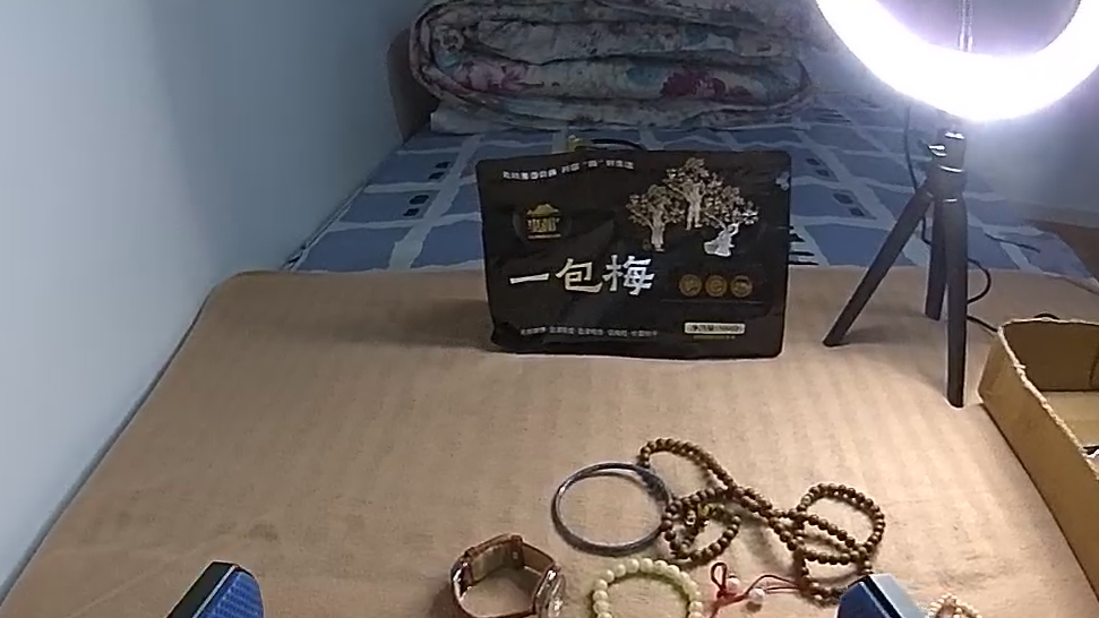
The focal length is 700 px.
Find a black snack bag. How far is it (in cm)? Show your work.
Pixel: (606, 251)
Opposite edges: (484, 251), (788, 255)
Span in the image = sqrt((788 - 484)^2 + (255 - 251)^2) = 304 px
Physical span ≈ 23.3 cm
Depth = focal length * physical span / span in the image = 700 * 23.3 / 304 = 53.7 cm
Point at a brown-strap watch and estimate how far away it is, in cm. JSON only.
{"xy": [505, 552], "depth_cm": 37.1}
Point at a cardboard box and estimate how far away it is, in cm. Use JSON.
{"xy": [1071, 400], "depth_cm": 44.5}
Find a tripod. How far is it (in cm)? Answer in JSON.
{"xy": [945, 180], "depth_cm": 44.5}
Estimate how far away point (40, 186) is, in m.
0.394
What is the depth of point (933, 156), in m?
0.441
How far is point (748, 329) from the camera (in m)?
0.527
